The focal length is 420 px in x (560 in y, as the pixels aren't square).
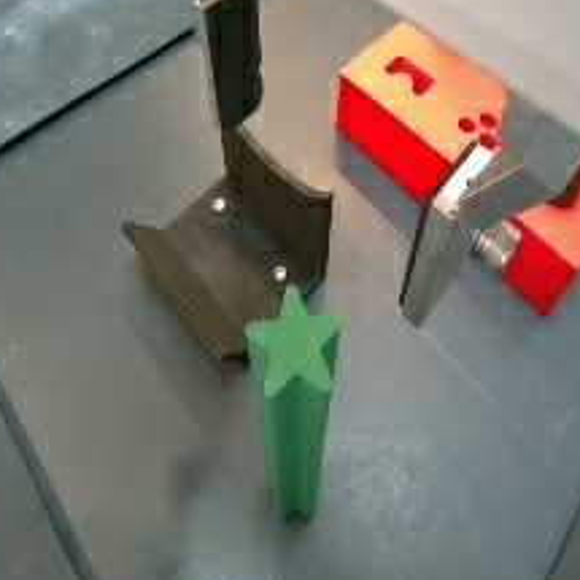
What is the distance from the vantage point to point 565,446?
0.935ft

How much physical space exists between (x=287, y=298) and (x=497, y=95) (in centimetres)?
30.3

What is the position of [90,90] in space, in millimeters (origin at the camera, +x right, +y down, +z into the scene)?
(-208, -156, 436)

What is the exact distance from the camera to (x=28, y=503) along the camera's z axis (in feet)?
0.85

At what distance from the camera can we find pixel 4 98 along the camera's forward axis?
0.40 metres

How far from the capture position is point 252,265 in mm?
342

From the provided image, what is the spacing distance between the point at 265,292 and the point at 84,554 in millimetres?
175

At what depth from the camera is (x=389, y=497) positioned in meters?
0.27

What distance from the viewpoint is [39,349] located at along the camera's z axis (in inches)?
12.63

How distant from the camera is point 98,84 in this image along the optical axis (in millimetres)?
440

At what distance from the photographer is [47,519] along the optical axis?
10.18 inches

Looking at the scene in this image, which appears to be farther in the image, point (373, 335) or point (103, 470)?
point (373, 335)

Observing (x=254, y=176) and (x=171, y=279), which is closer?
(x=171, y=279)

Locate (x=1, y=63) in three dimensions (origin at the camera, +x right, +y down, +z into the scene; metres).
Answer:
(-0.277, -0.163, 0.401)

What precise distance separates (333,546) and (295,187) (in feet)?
0.60

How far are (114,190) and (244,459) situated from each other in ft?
0.74

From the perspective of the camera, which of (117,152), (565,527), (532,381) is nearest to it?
(565,527)

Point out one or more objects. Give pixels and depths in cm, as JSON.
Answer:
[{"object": "board", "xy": [227, 246], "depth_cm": 35.0}]
